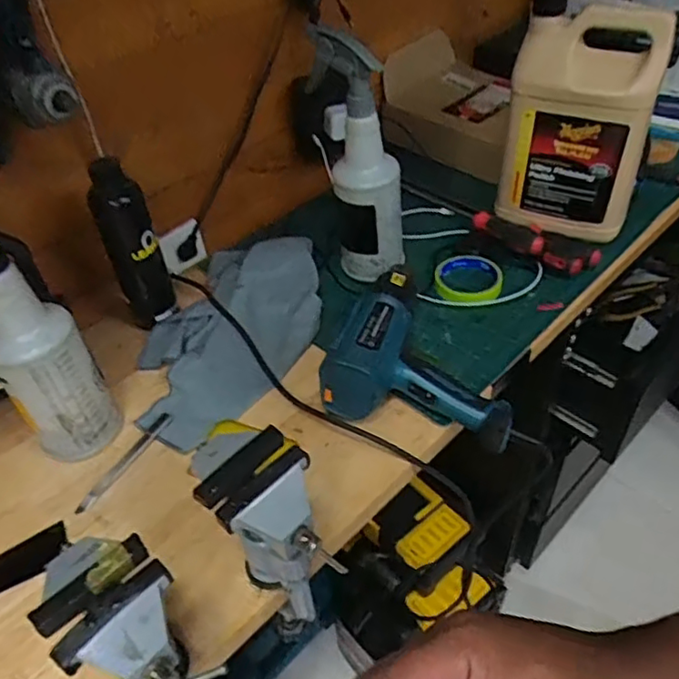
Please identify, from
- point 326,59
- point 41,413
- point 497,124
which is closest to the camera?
point 41,413

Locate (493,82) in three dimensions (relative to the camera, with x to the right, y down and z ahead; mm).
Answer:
(261, -435, 1039)

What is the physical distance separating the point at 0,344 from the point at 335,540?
357mm

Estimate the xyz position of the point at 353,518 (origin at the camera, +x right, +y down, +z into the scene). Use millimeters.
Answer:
(14, 172, 590)

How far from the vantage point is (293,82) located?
2.993 feet

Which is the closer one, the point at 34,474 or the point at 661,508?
the point at 34,474

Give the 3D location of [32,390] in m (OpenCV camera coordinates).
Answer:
(-0.289, 0.047, 0.578)

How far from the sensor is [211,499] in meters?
0.444

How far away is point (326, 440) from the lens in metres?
0.657

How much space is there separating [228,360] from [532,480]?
0.650 meters

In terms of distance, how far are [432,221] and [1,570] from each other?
0.686 m

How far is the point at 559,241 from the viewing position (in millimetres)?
836

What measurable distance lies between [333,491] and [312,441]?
7.3 centimetres

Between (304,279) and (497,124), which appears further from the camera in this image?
(497,124)

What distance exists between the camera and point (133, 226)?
0.715 metres

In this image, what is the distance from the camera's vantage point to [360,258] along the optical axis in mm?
803

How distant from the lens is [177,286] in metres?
0.843

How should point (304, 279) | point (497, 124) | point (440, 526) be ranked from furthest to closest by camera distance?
1. point (440, 526)
2. point (497, 124)
3. point (304, 279)

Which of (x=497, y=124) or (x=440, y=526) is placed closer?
(x=497, y=124)

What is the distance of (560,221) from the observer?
830 mm

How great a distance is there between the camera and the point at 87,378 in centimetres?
61.1

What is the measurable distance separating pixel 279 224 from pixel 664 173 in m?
0.581

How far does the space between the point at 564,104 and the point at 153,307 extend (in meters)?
0.562
